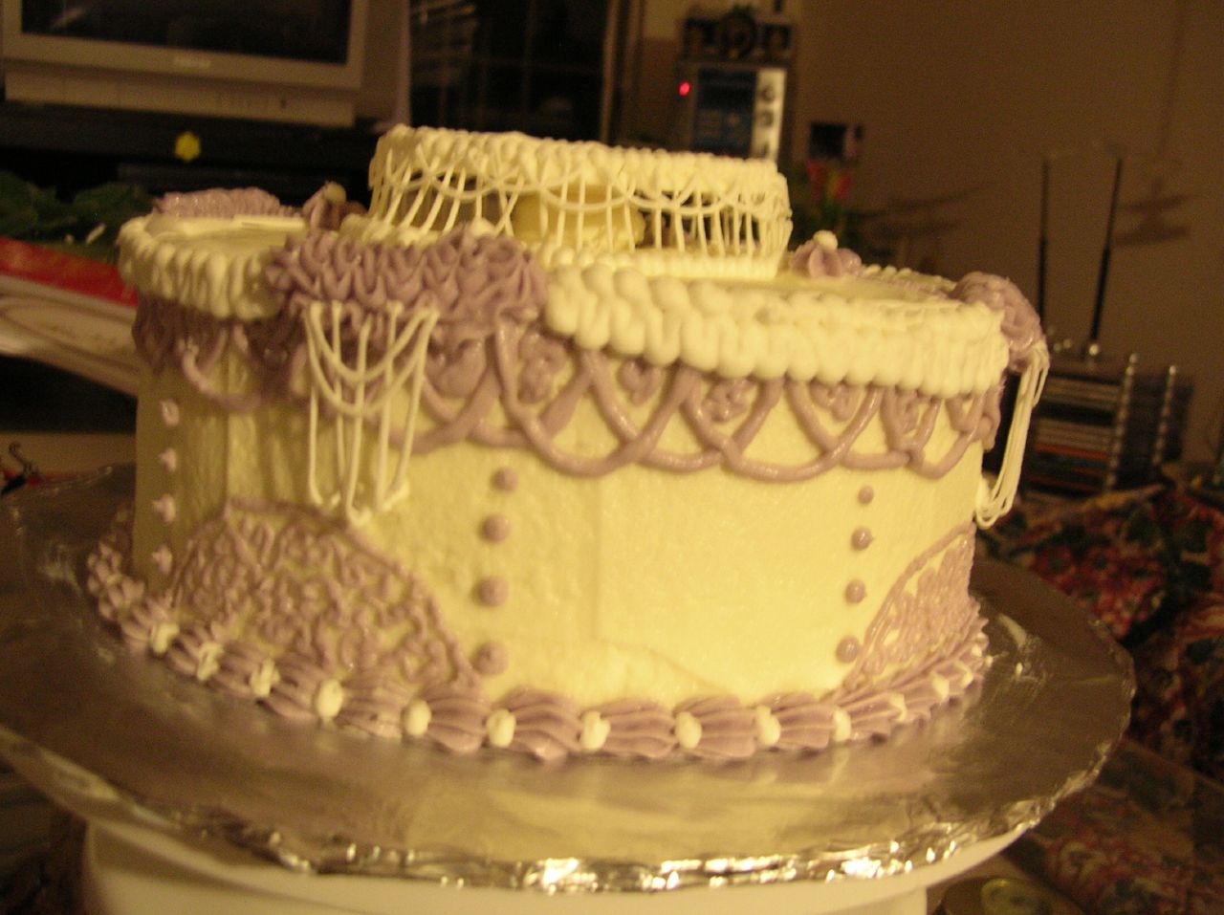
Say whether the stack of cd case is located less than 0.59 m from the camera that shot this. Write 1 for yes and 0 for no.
0

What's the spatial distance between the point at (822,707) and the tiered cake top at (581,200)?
0.171 m

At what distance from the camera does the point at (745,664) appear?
0.526 m

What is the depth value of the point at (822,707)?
0.528 m

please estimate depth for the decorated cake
0.494 m

